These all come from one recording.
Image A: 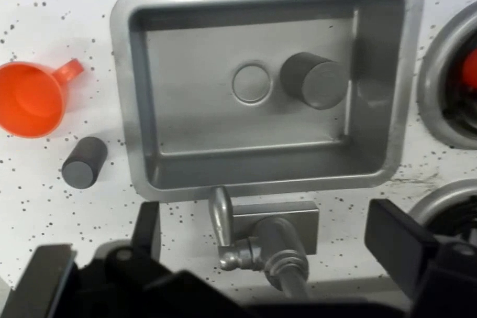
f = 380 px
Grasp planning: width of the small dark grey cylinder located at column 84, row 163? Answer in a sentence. The estimated width of the small dark grey cylinder located at column 84, row 163 is 25 mm.
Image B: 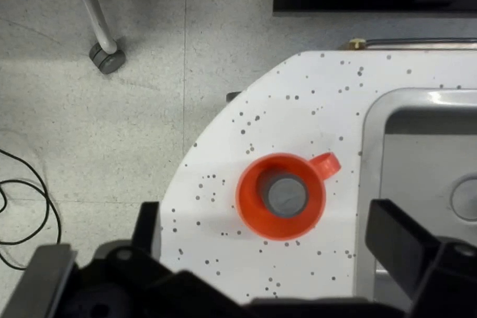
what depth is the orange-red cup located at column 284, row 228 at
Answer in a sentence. The distance between the camera and the orange-red cup located at column 284, row 228 comes out to 267 mm.
